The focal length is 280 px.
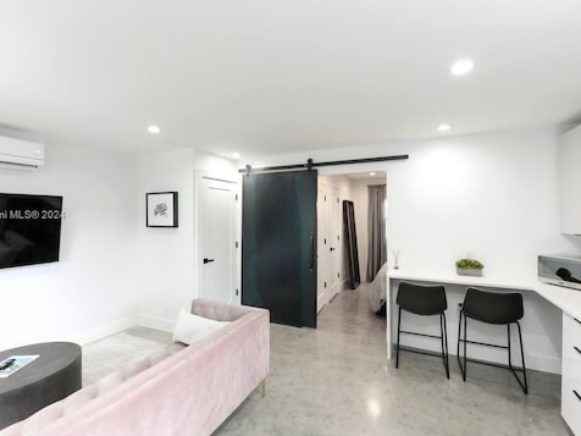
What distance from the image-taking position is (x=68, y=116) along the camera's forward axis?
8.47 ft

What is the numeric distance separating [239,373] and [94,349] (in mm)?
2389

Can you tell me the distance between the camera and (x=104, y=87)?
6.49ft

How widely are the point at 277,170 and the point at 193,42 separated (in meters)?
2.64

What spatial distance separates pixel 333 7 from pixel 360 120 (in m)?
1.47

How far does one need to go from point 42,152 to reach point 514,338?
5.29 m

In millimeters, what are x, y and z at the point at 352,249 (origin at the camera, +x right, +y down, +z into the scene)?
(1345, 676, 5959)

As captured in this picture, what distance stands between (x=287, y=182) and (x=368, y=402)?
2.70m

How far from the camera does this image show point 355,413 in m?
2.19

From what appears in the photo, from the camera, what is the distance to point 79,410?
1197mm

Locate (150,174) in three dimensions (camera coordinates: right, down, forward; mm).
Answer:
(-1966, -627, 4034)

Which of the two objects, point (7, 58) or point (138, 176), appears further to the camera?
point (138, 176)

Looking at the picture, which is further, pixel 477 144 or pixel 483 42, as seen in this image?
pixel 477 144

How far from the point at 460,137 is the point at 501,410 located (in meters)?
2.58

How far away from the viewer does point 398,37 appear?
4.49 feet

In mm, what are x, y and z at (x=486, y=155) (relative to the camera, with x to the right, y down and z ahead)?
(2119, -673, 2922)

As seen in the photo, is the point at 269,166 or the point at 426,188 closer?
the point at 426,188

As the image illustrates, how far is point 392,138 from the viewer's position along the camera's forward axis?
10.3 feet

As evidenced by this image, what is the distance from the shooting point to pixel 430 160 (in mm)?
3160

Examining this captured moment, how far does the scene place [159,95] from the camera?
83.1 inches

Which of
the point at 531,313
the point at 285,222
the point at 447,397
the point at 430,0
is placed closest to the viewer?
the point at 430,0

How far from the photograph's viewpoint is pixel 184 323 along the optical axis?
2458 mm

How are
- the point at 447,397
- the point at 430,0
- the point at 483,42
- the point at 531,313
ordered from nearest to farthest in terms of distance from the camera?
the point at 430,0
the point at 483,42
the point at 447,397
the point at 531,313
